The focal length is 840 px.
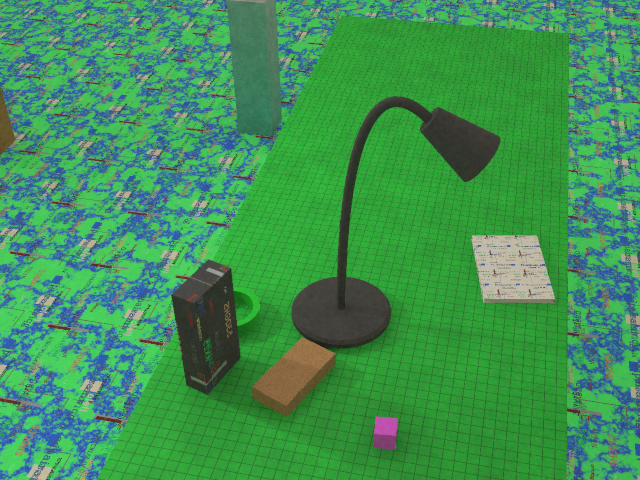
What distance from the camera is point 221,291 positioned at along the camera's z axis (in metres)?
1.175

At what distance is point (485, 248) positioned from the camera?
1478mm

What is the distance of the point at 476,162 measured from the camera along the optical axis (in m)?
1.090

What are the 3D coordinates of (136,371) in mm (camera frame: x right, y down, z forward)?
(-548, 393, 2500)

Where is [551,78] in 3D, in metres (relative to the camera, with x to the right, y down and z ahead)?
(0.553, -0.386, 1.998)

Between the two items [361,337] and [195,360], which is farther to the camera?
[361,337]

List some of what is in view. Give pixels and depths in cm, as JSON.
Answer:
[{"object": "box", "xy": [293, 376], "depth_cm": 122.4}, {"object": "book", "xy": [511, 269], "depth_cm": 143.1}]

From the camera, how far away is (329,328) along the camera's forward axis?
1.313 m

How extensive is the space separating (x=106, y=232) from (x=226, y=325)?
194.0cm

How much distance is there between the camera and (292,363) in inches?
49.01

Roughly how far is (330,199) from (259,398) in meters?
0.521

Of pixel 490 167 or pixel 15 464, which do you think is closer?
pixel 490 167

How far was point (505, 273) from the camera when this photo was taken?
1.423 m

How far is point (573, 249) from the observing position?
292.0cm

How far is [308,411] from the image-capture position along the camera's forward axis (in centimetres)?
120.5

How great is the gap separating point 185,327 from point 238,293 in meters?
0.225

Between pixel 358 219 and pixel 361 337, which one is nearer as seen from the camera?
pixel 361 337

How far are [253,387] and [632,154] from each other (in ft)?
8.652
